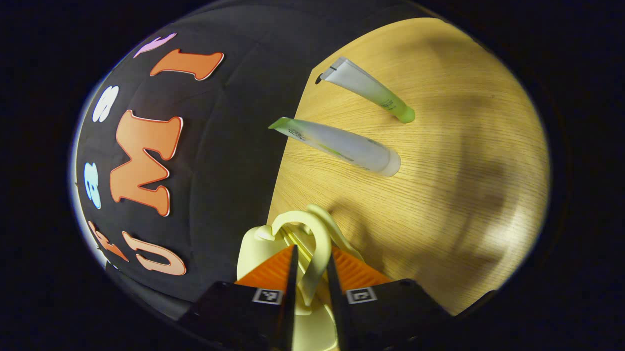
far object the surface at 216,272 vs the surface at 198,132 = the surface at 216,272
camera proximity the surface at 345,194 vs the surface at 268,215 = the surface at 345,194
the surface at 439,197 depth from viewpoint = 138 millimetres
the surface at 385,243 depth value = 183 millimetres
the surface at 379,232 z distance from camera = 198 millimetres
